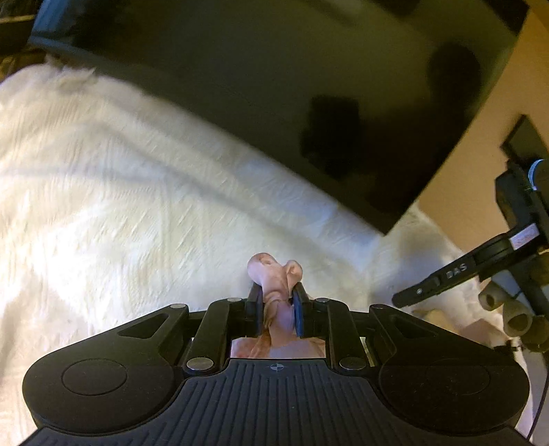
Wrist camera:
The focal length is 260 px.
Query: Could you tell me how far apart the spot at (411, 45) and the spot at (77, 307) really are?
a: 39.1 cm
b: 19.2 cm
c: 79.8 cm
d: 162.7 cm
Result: a
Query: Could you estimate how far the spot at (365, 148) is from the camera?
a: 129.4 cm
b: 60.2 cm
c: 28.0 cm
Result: c
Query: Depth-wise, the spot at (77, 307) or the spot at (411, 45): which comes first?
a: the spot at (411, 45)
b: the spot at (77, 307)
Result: b
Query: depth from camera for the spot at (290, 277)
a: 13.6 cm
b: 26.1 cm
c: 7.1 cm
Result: a
